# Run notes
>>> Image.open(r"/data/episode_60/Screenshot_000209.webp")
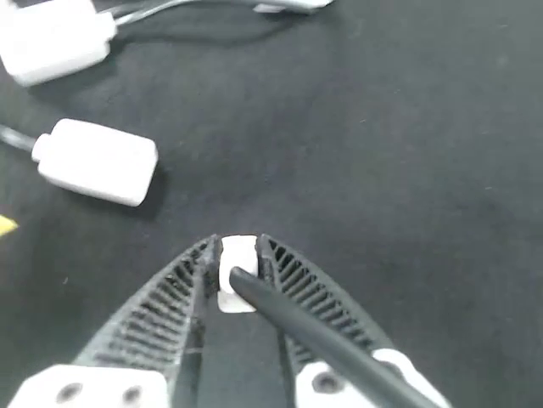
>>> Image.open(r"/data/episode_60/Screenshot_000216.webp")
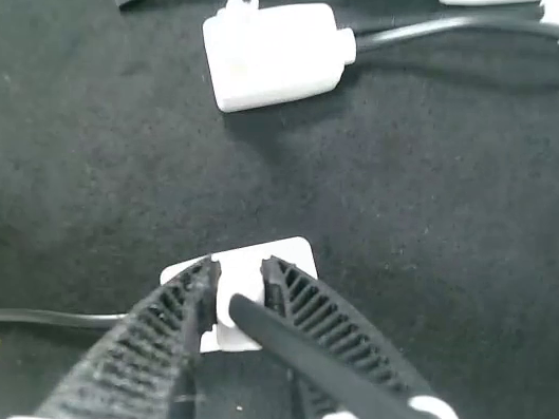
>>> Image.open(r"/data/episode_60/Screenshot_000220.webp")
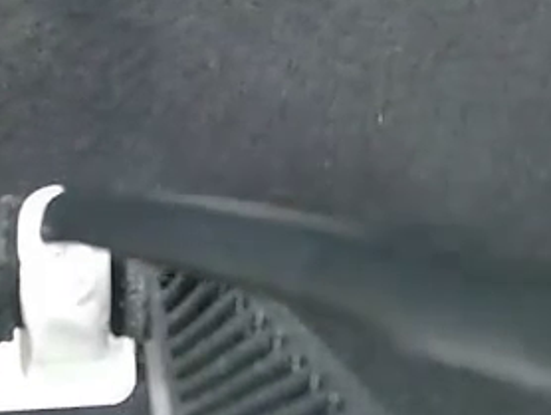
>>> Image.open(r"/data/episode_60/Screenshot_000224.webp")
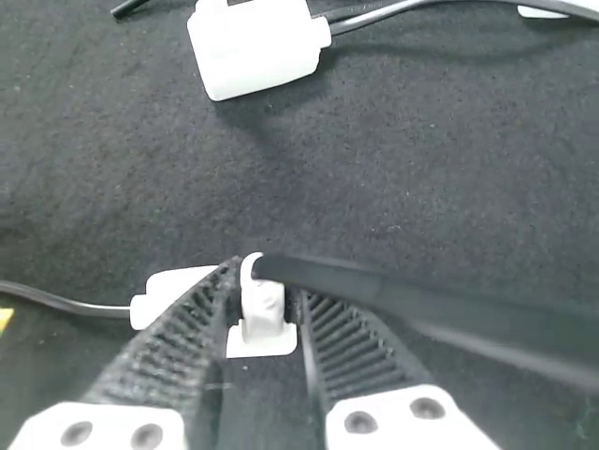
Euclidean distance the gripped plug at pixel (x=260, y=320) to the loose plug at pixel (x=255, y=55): 10.6 cm
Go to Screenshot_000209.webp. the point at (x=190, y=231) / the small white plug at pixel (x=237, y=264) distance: 9.1 cm
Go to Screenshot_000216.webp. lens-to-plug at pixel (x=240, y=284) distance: 12.2 cm
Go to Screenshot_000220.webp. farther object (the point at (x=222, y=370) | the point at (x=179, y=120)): The point at (x=179, y=120)
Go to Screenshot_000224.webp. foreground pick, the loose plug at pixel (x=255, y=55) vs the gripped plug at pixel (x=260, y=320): The gripped plug
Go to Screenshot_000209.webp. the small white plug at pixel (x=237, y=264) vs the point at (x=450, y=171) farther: The point at (x=450, y=171)
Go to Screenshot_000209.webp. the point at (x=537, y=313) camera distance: 21.4 cm
